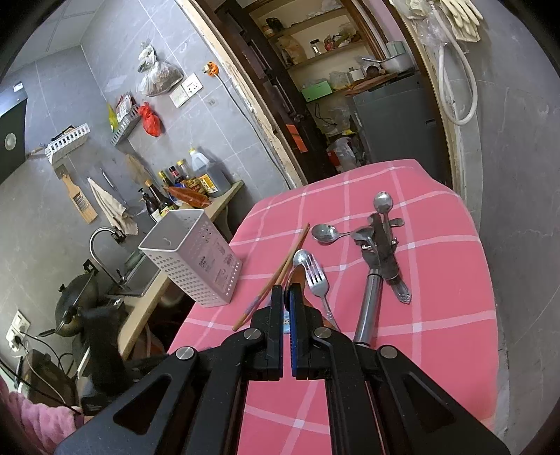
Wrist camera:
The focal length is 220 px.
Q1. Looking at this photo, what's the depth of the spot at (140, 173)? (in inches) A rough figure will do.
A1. ~39 inches

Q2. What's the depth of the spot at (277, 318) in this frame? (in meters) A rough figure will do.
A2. ~0.09 meters

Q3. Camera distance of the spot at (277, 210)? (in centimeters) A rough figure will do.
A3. ~50 centimeters

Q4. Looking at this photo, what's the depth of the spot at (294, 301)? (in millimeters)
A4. ~102 millimeters

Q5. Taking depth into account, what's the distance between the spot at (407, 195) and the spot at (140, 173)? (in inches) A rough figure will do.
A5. ~48 inches

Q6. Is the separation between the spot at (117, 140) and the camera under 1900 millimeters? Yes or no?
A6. Yes

